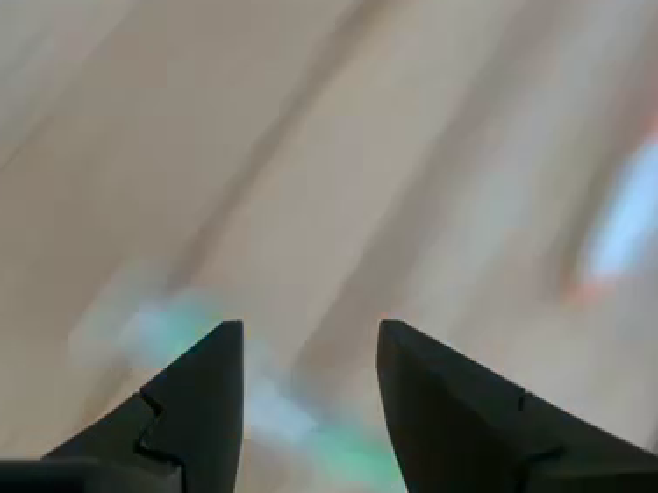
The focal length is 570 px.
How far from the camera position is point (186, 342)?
157 millimetres

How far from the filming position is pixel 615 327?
0.844 feet

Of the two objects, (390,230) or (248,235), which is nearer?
(248,235)

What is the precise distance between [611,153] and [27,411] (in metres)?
0.23

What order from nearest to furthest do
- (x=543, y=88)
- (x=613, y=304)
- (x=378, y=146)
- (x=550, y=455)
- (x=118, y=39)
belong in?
(x=550, y=455)
(x=118, y=39)
(x=378, y=146)
(x=543, y=88)
(x=613, y=304)

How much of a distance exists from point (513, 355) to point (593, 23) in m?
0.13

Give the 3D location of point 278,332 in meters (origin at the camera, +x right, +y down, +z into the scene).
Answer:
(-0.016, 0.026, 0.172)

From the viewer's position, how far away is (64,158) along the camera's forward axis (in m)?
0.13

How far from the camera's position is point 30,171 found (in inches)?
5.10

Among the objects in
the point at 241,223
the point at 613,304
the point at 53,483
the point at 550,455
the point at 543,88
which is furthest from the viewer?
the point at 613,304

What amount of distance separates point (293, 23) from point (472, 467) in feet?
0.42

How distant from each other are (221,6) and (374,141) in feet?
0.20

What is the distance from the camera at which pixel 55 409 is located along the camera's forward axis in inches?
5.53

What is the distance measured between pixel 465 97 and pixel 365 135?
42mm

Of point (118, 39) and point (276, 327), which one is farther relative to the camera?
point (276, 327)

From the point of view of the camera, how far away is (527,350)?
9.09 inches

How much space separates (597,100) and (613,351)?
0.11m

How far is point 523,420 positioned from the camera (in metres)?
0.07

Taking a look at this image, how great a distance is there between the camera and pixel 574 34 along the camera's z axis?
0.718 feet

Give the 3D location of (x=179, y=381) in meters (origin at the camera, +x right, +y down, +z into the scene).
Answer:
(-0.021, 0.019, 0.077)

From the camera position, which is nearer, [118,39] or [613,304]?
[118,39]

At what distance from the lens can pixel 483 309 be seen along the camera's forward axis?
0.21 meters

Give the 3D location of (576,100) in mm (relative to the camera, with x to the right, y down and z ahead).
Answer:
(91, -55, 225)
